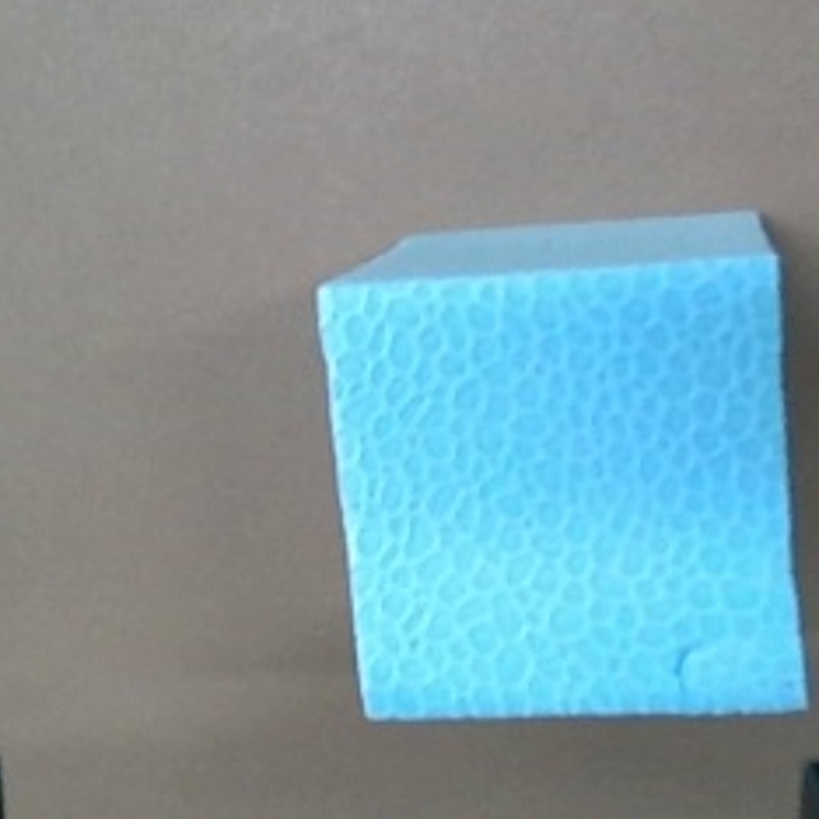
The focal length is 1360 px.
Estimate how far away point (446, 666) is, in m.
0.172
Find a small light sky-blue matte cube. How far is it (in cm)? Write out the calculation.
Location: (558, 432)
Edges: (341, 488), (784, 460)
Span in pixels = sqrt((784 - 341)^2 + (488 - 460)^2) = 444 px
Real span ≈ 5.5 cm
Distance = focal length * real span / span in pixels = 1360 * 5.5 / 444 = 16.8 cm
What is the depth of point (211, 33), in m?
0.233
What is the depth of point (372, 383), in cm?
17.0
